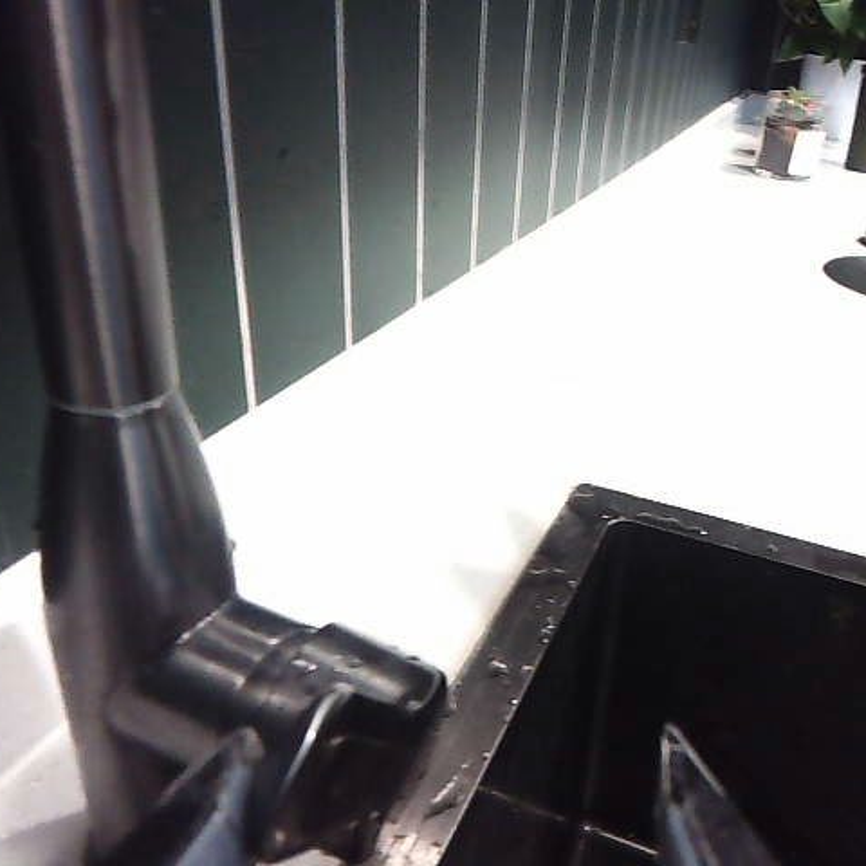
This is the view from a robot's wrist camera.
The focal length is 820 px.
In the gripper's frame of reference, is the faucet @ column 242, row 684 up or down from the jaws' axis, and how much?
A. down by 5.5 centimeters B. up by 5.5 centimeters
A
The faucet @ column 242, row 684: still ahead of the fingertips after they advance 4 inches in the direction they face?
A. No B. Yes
A
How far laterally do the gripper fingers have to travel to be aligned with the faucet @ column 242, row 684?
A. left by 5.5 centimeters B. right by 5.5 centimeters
A
